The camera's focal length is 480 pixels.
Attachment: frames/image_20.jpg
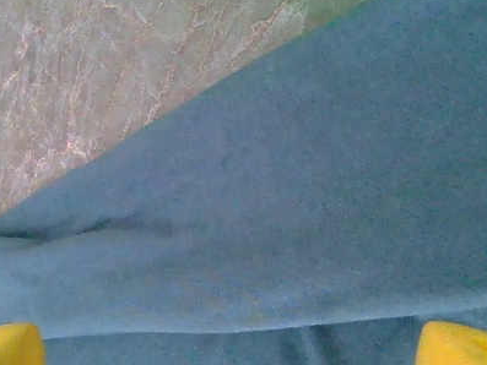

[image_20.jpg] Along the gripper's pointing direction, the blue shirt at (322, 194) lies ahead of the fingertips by 11.2 centimetres.
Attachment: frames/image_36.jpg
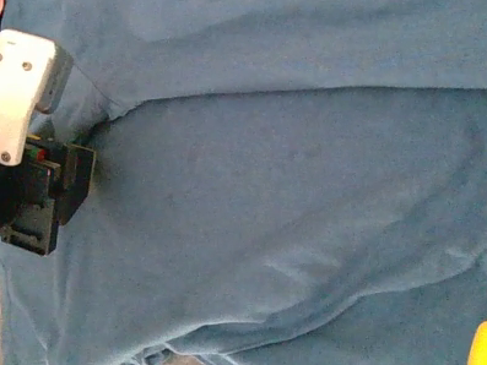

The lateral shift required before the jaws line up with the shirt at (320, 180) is 4.9 centimetres to the right.
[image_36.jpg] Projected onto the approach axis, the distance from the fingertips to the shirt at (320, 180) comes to 15.7 centimetres.
